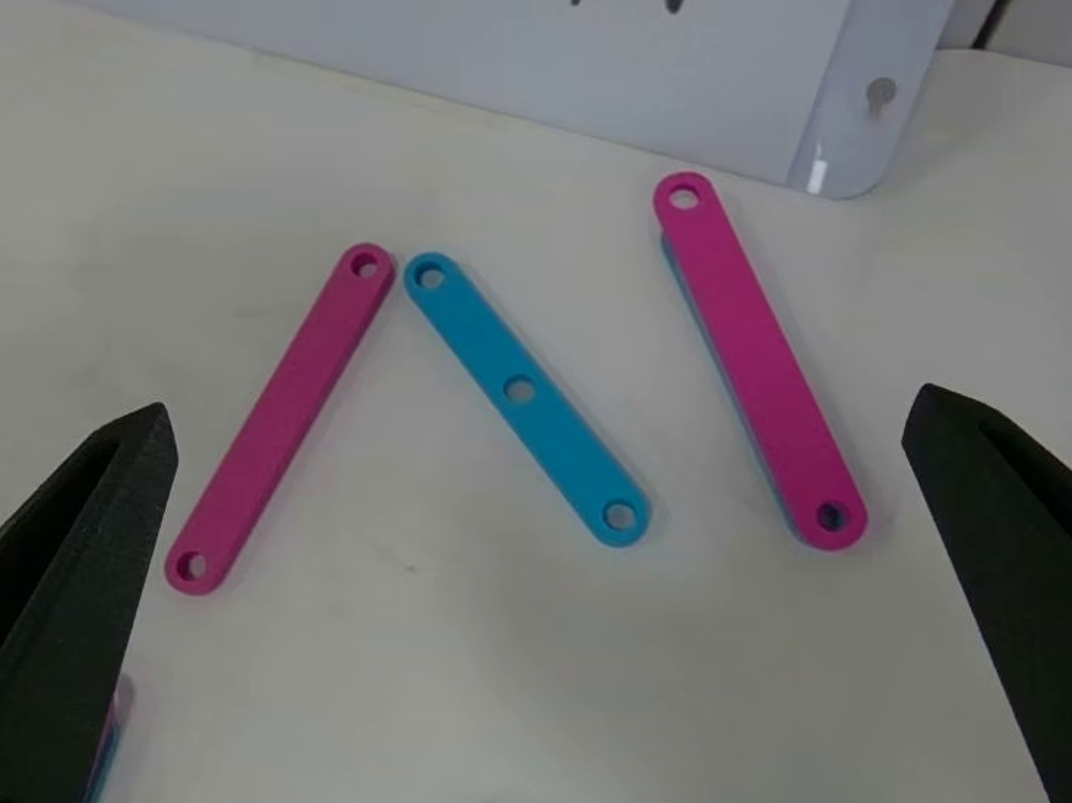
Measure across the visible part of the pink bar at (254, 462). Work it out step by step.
Physical size ≈ 12.8 cm
Edges: (182, 590), (378, 247)
Apparent size = √((378 - 182)² + (590 - 247)²) = 395 px
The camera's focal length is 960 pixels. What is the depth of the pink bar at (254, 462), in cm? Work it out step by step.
Distance = focal length · physical size / apparent size = 960 · 12.8 / 395 = 31.1 cm
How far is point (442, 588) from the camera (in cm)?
28.4
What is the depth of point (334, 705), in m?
0.276
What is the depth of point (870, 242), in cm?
30.5
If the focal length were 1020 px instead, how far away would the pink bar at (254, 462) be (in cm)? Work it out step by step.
Distance = focal length · physical size / apparent size = 1020 · 12.8 / 395 = 33.1 cm
